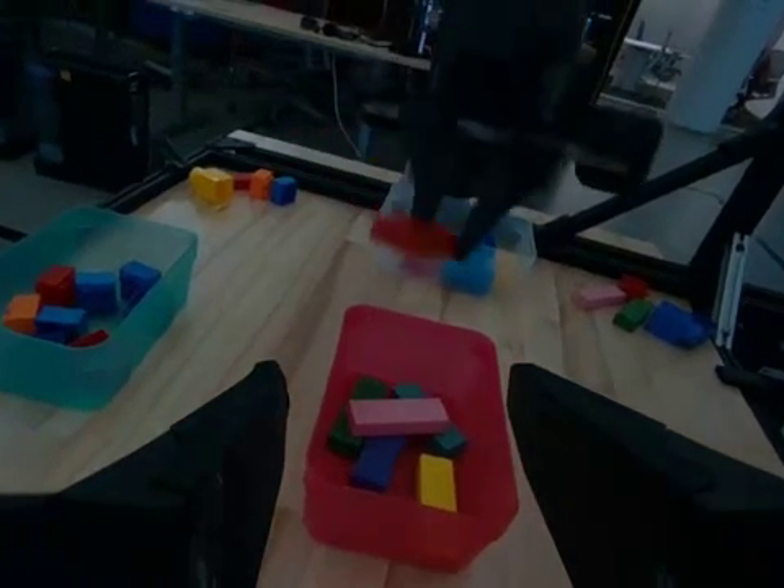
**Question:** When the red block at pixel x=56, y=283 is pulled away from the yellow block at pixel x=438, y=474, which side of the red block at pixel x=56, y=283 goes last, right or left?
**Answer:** right

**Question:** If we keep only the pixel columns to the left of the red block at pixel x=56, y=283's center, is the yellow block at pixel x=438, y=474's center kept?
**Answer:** no

